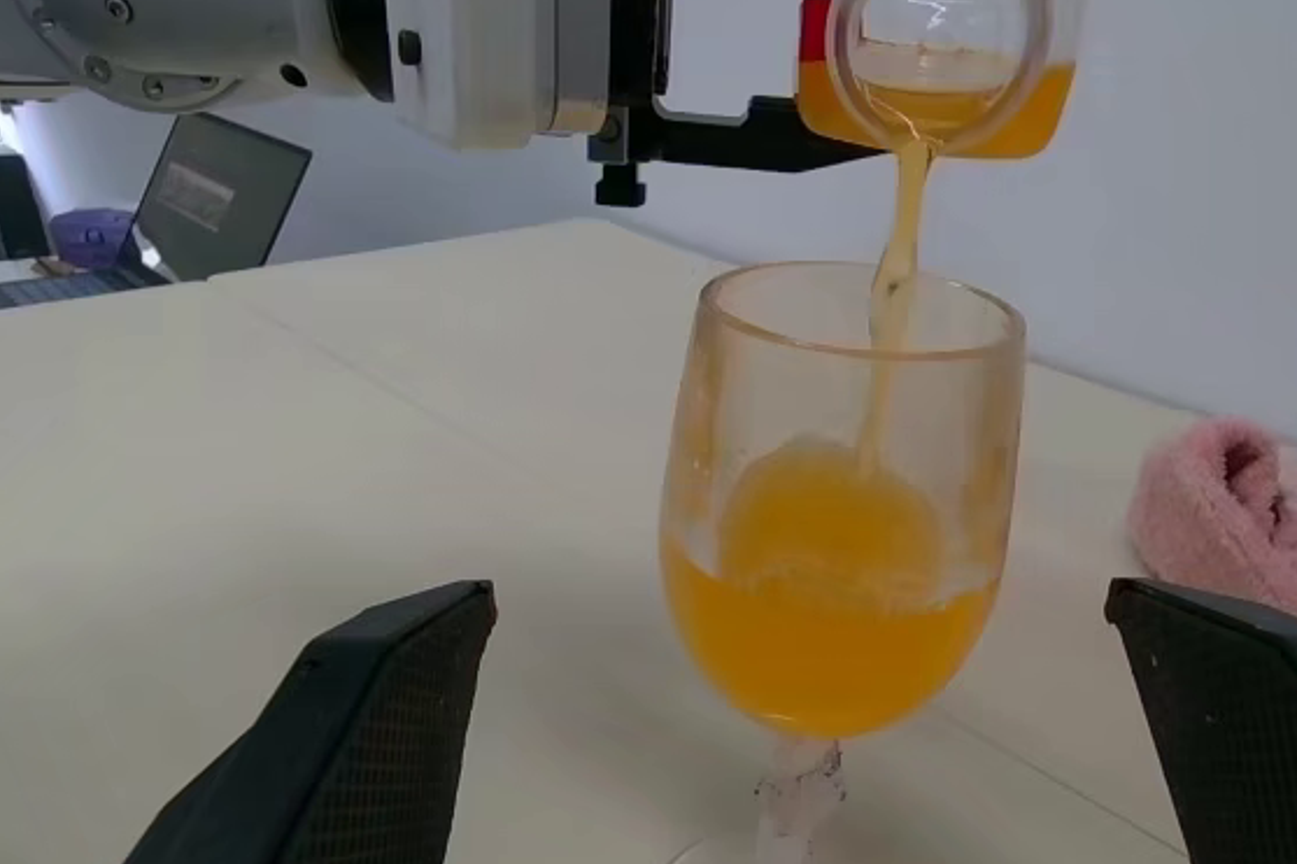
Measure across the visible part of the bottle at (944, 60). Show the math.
True size ≈ 5.2 cm
Edge pixels: (799, 60), (1074, 60)
Size in pixels = 1074 - 799 = 275 px
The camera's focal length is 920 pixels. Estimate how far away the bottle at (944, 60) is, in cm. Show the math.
Depth = focal length · true size / size in pixels = 920 · 5.2 / 275 = 17.4 cm
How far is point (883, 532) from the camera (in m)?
0.165
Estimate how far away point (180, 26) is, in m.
0.196
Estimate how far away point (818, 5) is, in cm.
17.2
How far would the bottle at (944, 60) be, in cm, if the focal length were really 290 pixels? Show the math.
Depth = focal length · true size / size in pixels = 290 · 5.2 / 275 = 5.5 cm
